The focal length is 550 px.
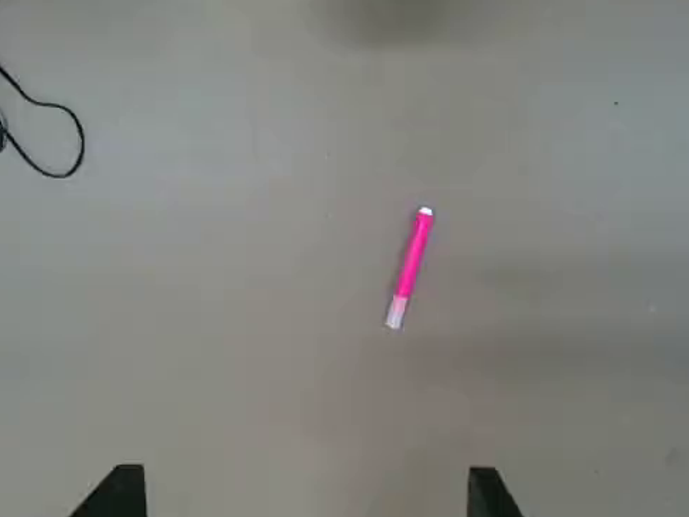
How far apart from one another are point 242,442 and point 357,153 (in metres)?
0.35

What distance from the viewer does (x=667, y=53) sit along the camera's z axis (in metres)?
0.57

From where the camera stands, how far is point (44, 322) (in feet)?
2.02

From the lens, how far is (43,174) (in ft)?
1.96

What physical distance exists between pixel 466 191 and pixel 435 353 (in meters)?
0.18

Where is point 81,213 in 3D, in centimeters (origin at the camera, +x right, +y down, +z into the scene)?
(-28.8, -4.9, 60.1)

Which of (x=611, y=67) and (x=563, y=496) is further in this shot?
(x=563, y=496)

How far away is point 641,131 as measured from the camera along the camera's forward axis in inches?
22.72

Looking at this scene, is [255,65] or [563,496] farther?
[563,496]

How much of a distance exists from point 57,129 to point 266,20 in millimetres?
252

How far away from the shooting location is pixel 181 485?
0.63 m

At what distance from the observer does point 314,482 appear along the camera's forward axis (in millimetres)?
625

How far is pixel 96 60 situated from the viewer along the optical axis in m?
0.59

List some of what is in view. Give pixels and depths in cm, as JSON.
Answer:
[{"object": "pink pen", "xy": [408, 268], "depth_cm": 58.7}]

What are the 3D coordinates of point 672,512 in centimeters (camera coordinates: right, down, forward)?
(38.3, 29.5, 61.9)

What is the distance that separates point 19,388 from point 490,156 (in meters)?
0.59

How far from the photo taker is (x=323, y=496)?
62.7cm
